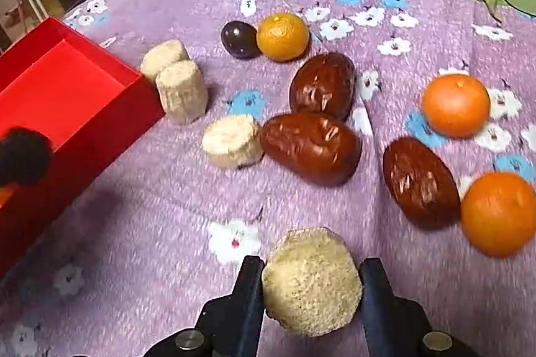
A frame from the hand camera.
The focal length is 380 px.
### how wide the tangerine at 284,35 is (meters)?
That'd be about 0.033 m.

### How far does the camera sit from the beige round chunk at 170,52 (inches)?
About 8.9 in.

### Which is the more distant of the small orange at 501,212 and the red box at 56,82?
The red box is farther.

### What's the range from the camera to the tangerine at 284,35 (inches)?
Approximately 8.9 in.

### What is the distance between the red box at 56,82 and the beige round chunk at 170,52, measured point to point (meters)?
Approximately 0.153 m.

